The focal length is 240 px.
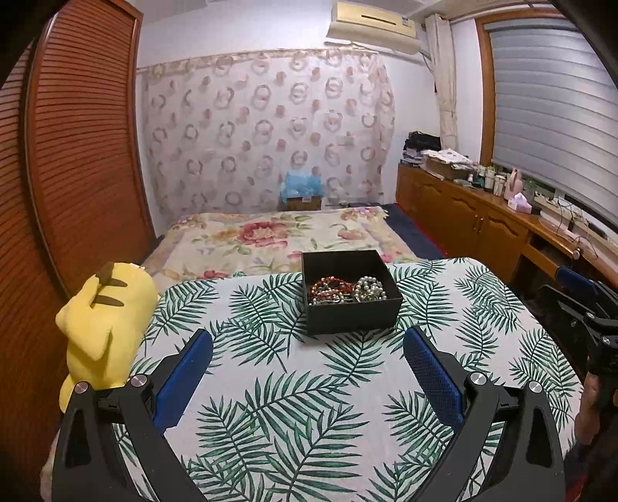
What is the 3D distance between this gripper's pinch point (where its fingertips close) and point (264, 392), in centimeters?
16.6

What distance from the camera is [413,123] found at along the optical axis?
1916mm

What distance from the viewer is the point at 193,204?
2.02 m

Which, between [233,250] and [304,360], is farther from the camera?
[233,250]

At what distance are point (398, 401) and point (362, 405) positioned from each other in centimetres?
4.2

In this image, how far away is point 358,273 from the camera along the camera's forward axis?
0.41 m

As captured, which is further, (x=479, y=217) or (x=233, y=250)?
(x=479, y=217)

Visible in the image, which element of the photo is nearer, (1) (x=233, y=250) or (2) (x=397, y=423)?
(2) (x=397, y=423)

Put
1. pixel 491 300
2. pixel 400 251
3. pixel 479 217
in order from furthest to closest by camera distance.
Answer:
pixel 479 217 > pixel 400 251 > pixel 491 300

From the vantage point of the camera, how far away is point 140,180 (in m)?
1.00

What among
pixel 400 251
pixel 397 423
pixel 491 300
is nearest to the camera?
pixel 397 423

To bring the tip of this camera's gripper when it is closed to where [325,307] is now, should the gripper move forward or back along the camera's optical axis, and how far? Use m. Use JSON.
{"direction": "forward", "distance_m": 0.157}

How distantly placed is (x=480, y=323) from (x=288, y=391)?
1.039ft

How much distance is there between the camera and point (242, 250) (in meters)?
1.09

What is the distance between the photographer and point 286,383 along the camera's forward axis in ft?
0.82

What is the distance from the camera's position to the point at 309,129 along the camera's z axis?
188.4 centimetres

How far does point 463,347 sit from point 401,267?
20.6 cm

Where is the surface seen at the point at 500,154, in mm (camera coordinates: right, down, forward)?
(1575, -894, 1323)

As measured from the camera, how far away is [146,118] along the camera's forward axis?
1481 mm

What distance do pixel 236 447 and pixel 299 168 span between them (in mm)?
2156

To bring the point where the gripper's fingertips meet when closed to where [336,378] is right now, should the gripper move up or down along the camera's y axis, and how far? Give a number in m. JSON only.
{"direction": "down", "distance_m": 0.102}

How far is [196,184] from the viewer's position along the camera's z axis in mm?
1927

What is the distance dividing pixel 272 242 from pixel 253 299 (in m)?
0.81

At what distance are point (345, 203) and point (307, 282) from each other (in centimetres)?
198.2

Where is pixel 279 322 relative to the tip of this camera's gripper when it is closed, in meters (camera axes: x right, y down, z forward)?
(-0.042, 0.052, 0.206)

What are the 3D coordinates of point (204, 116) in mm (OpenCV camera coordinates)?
(-905, -1272, 1626)

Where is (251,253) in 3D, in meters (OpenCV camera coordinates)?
(-0.263, -0.041, 1.069)
